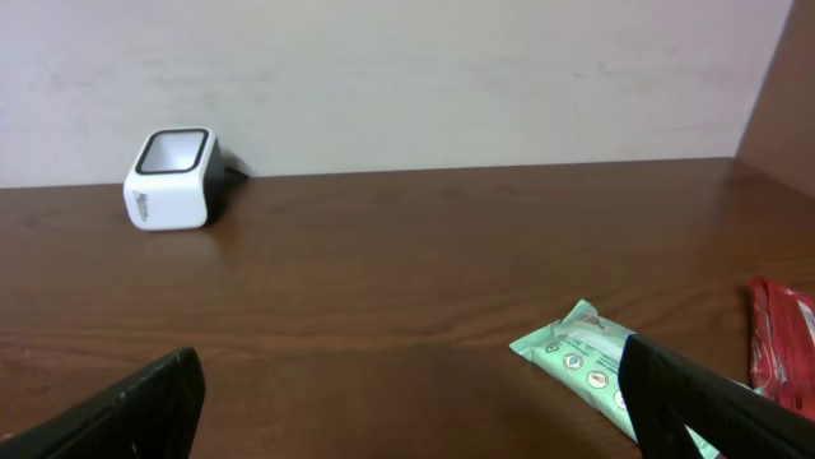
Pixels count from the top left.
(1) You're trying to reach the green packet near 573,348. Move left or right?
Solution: It's right for the green packet near 573,348.
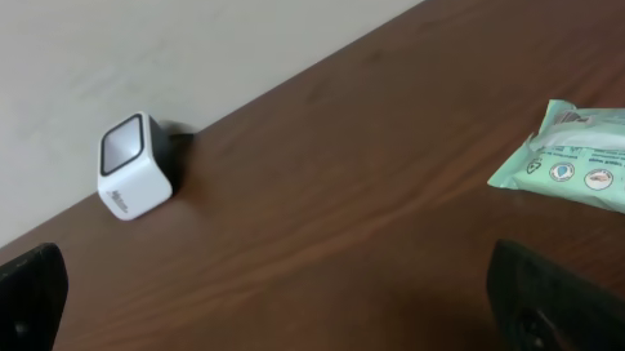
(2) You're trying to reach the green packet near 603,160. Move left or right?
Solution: It's right for the green packet near 603,160.
